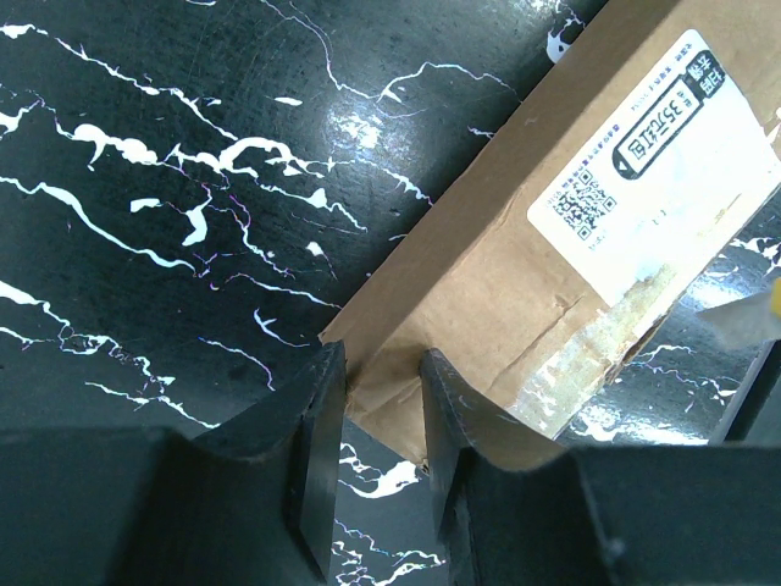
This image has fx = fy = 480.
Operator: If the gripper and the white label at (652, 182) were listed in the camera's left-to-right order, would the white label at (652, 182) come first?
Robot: No.
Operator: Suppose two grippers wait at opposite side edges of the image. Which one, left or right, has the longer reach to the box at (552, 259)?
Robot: Left.
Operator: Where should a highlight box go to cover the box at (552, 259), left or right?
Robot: Right.
